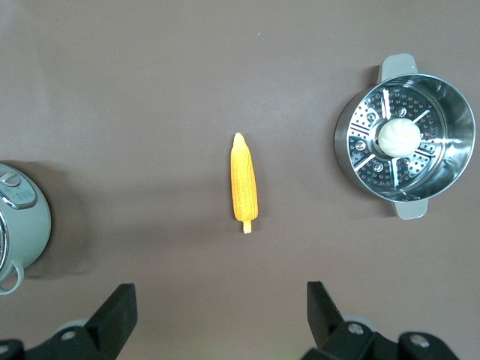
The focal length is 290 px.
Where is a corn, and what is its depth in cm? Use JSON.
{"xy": [244, 187], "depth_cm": 57.7}
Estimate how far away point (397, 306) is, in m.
0.66
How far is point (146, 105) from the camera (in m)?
0.60
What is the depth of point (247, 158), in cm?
58.1
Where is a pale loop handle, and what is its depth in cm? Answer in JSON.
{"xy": [20, 274], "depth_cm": 53.0}
